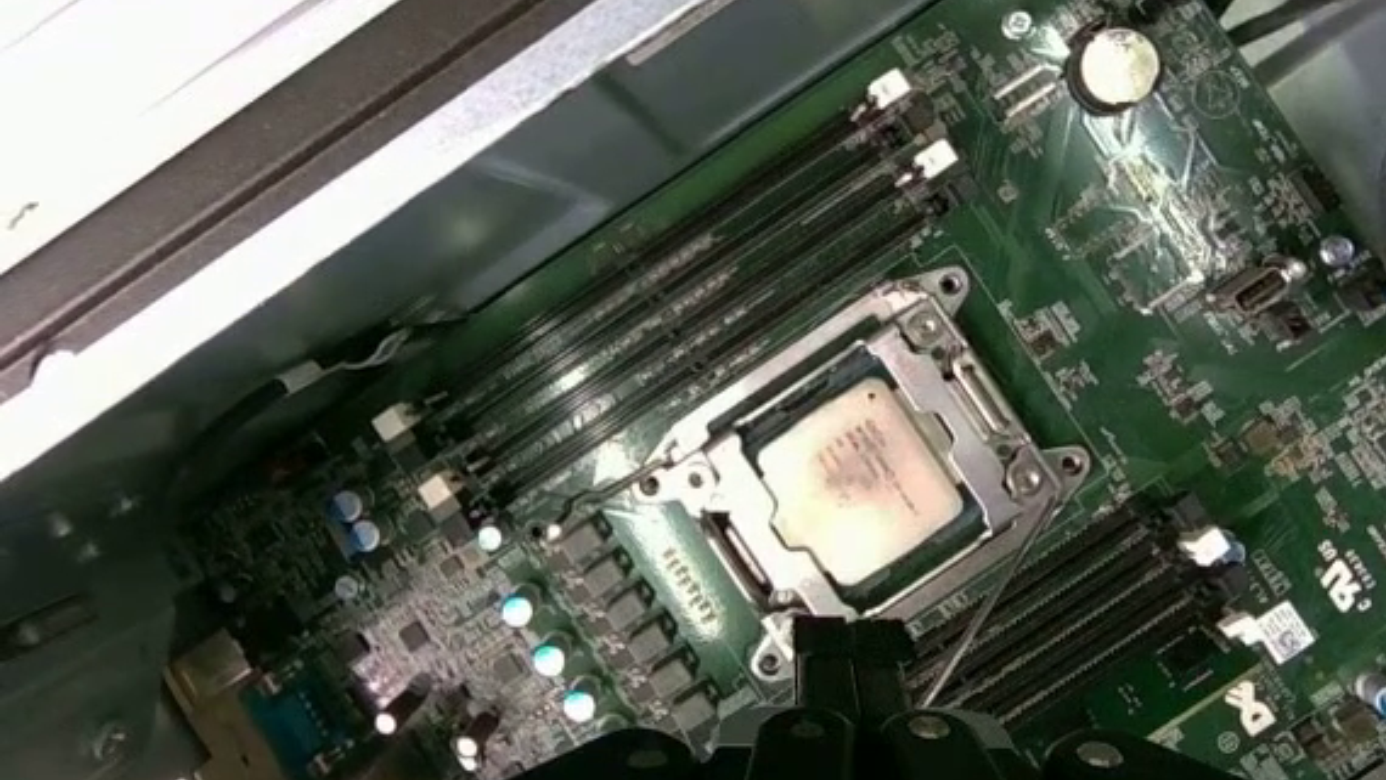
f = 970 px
Does the chip @ (857, 479) fit in 20 millimetres of space side to side? Answer yes or no. Answer: no
Give me the depth of the chip @ (857, 479). Roughly is fine. Answer: 242 millimetres
